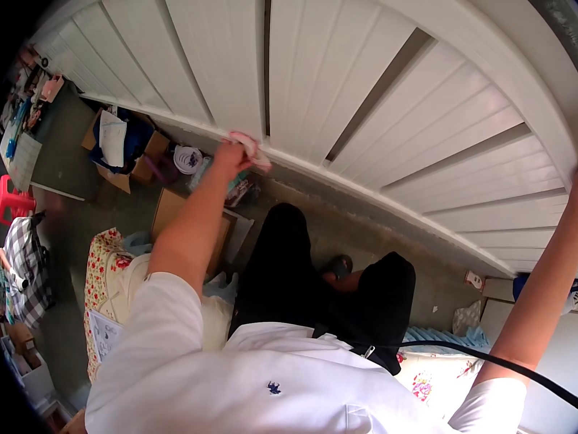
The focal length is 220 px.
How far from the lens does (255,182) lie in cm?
99.0

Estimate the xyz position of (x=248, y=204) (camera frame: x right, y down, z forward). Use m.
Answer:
(-0.189, -0.058, 1.023)

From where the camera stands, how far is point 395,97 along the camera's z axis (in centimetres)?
21.5

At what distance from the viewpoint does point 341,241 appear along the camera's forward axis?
3.667ft

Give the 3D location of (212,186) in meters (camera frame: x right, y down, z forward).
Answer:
(-0.148, -0.059, 0.406)

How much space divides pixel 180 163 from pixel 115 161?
13.63 inches

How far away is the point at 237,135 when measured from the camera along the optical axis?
52.1cm

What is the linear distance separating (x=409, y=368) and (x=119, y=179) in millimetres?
1417

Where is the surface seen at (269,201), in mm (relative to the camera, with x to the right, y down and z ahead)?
(-97, -76, 1094)

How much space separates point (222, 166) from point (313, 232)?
28.90 inches

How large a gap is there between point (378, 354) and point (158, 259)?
488mm

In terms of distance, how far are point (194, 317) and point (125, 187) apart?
0.931m

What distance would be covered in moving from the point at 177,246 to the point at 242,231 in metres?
0.708

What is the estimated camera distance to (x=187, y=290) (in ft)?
0.824

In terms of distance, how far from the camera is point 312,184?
1.076 metres

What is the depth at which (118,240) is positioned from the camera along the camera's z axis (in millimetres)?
609

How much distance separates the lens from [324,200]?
3.585 feet

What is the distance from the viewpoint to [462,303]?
112.6 centimetres
